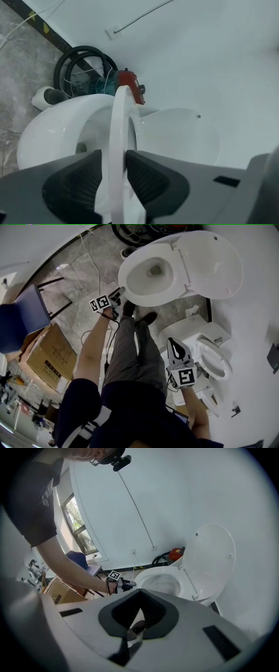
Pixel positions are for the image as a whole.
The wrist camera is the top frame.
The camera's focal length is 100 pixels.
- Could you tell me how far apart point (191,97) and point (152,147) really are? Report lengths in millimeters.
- The distance is about 636 millimeters.
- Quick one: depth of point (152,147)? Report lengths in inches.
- 19.9 inches, roughly.
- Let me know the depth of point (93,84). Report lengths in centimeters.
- About 66.4 centimeters from the camera.
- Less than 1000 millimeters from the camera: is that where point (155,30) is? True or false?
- True.
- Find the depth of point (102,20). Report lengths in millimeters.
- It's roughly 420 millimeters from the lens.
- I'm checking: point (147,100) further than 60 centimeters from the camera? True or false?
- True.
